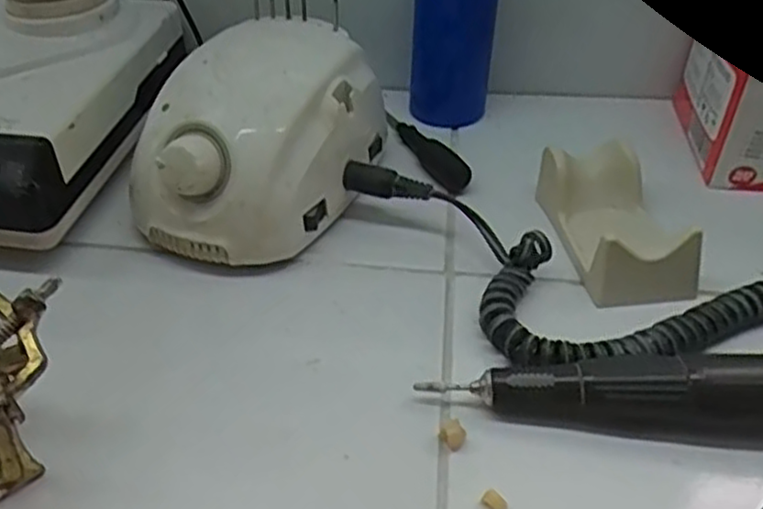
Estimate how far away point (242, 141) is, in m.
0.343
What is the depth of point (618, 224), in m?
0.338
